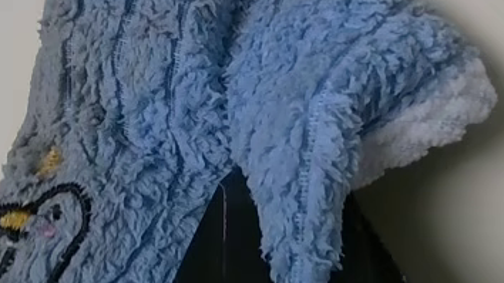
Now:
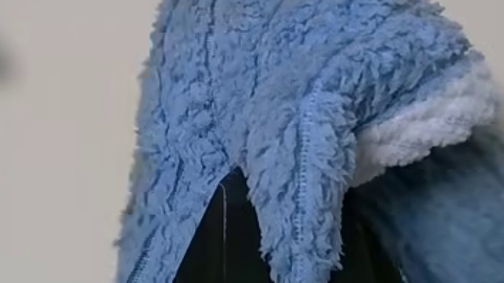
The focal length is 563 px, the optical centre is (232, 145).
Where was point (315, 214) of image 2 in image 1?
moved
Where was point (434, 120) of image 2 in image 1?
moved
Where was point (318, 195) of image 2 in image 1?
moved
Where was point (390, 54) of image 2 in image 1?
moved
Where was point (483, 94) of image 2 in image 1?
moved
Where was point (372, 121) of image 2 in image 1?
moved
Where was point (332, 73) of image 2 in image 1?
moved
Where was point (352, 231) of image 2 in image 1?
on the gripper
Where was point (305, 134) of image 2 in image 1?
moved
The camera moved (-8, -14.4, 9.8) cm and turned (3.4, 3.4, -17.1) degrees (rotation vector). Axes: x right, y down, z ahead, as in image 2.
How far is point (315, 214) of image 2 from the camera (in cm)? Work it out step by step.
In image 1: it moved, so can't triangulate
Depth ≈ 8.8 cm
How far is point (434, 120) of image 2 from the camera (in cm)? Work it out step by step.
In image 1: it moved, so can't triangulate
Depth ≈ 10.2 cm
